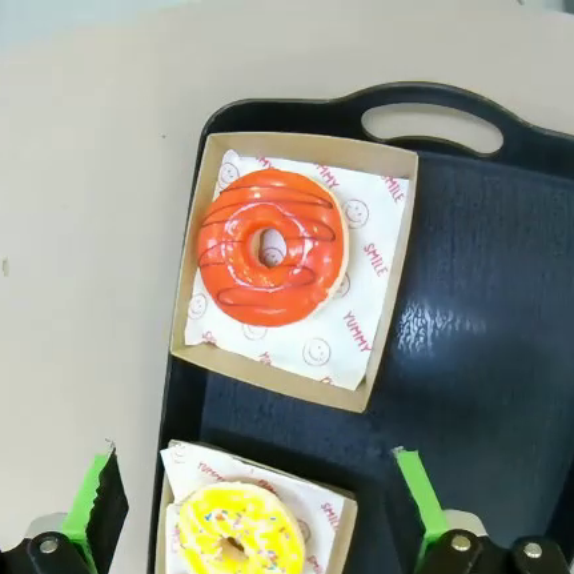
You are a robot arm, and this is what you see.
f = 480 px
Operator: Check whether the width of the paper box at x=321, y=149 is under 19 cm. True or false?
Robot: true
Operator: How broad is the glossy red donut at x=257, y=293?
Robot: 7.5 cm
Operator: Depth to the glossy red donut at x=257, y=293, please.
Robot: 23.8 cm
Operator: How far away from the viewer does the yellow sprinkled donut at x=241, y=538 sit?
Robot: 26.9 cm
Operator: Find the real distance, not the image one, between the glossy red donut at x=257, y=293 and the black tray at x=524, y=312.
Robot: 14.5 cm
